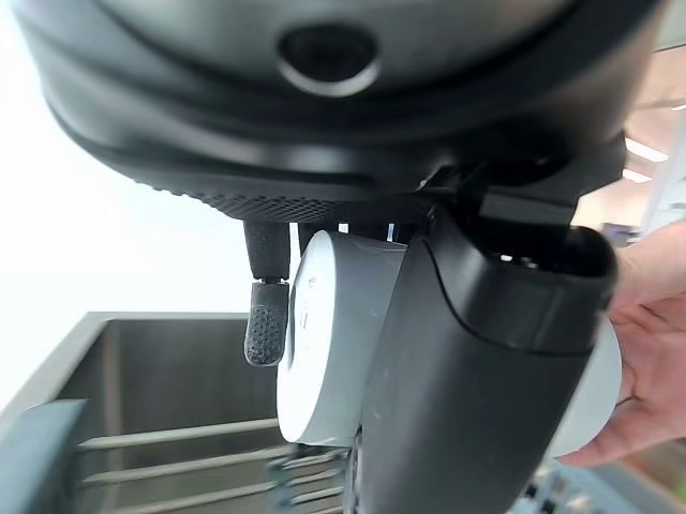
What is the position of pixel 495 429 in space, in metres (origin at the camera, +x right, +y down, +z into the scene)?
(0.030, 0.035, 0.071)

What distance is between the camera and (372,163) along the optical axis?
0.061 metres

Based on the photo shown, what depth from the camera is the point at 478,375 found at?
6.9cm

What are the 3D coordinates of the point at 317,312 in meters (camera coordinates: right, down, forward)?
(-0.013, 0.013, 0.103)

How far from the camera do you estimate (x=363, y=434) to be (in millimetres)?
95

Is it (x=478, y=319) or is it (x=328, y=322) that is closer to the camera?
(x=478, y=319)

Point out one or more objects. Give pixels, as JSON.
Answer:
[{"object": "cup", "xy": [333, 333]}]

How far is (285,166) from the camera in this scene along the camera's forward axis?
6.1 centimetres

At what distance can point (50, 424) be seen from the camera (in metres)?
0.145

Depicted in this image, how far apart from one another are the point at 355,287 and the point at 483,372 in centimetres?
4.2

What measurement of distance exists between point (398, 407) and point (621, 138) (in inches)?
2.95

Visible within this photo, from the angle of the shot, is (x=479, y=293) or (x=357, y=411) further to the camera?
(x=357, y=411)

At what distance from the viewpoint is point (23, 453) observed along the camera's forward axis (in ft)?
0.405

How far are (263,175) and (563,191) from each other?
0.059 metres

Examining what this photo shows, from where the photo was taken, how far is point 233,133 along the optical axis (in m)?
0.055

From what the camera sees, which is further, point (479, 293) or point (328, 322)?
point (328, 322)

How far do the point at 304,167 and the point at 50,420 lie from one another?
7.06 inches

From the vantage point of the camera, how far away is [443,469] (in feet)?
0.248
